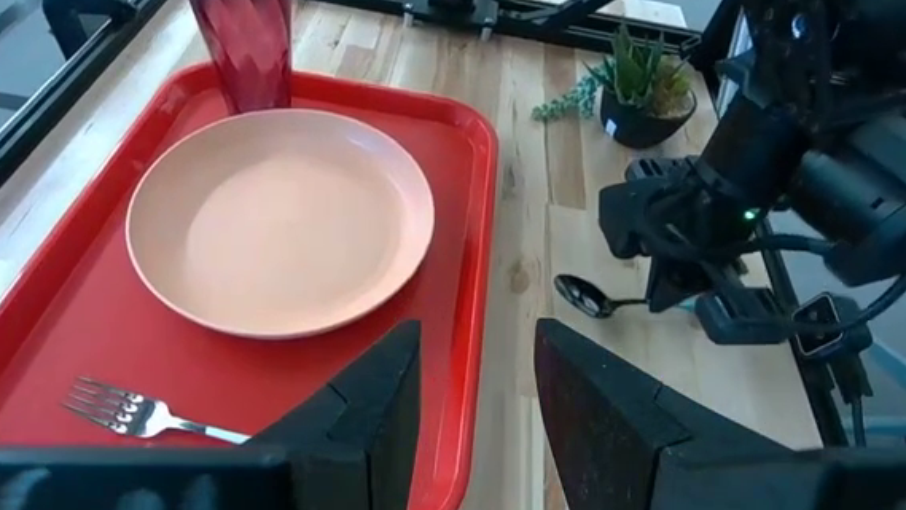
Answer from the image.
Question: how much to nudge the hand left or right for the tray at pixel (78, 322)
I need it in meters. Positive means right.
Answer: -0.285

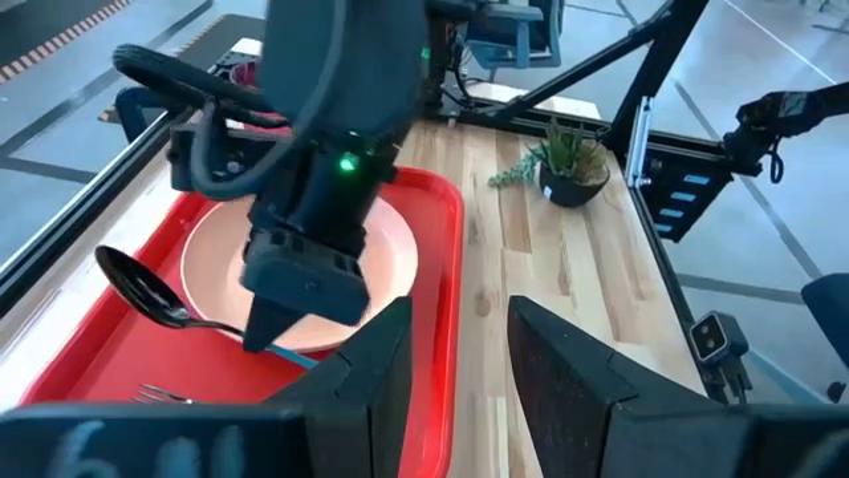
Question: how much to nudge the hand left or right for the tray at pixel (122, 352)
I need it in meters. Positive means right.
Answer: -0.299

